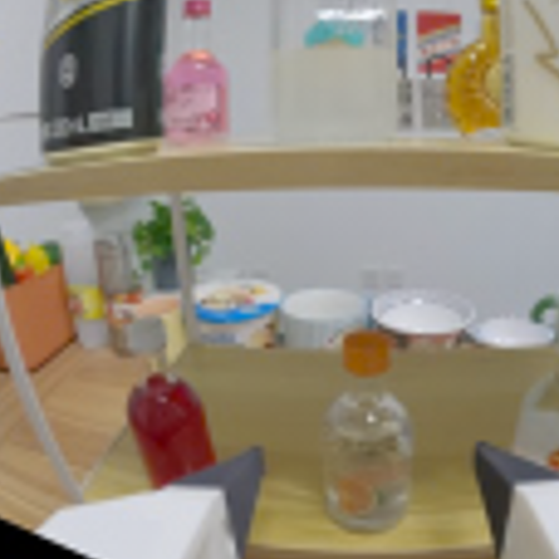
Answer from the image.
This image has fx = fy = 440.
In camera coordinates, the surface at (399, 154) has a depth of 4.2 inches.
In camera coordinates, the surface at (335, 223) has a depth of 78.2 inches.
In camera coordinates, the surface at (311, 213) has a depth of 78.5 inches.
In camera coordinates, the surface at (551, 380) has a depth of 6.2 inches.
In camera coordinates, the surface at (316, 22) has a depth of 4.6 inches.
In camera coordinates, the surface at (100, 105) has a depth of 5.3 inches.
